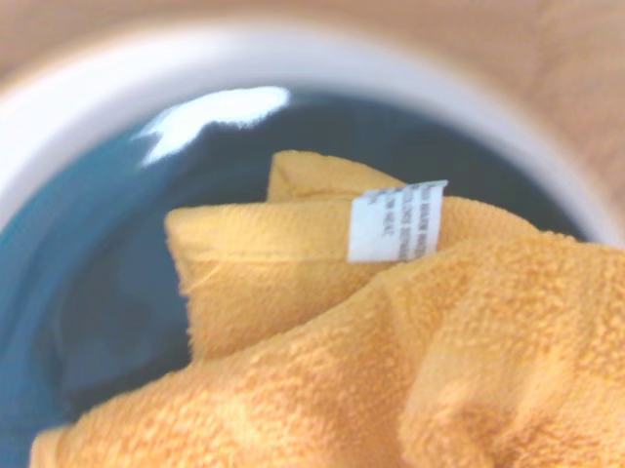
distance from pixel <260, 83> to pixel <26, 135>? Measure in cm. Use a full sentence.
A string stretched from pixel <260, 83> to pixel <26, 135> would measure 7.5 cm.
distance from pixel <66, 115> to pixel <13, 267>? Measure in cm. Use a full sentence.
A string stretched from pixel <66, 115> to pixel <13, 267> would measure 5.1 cm.
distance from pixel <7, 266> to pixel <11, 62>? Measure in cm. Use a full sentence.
A string stretched from pixel <7, 266> to pixel <11, 62> would measure 6.6 cm.
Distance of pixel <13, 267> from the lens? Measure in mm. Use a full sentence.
The depth of pixel <13, 267> is 186 mm.
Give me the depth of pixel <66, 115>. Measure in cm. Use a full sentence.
Along the camera's viewing axis, pixel <66, 115> is 18.6 cm out.
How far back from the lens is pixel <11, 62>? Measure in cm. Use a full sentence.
Looking through the camera, pixel <11, 62> is about 19.0 cm away.
